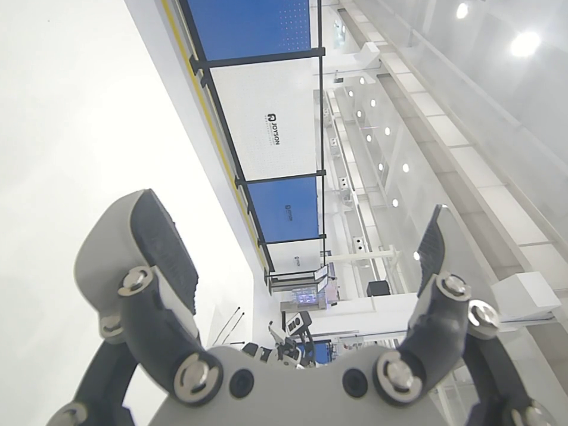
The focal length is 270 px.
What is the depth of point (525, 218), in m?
4.068
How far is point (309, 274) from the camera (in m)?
3.581
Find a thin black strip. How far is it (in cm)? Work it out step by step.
Position in the image: (203, 64)
Opposite edges: (197, 66), (325, 51)
Size in pixels = √((325 - 197)² + (66 - 51)²) = 129 px
True size ≈ 101.8 cm
Depth = focal length × true size / size in pixels = 270 × 101.8 / 129 = 213.1 cm
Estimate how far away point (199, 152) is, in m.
2.054
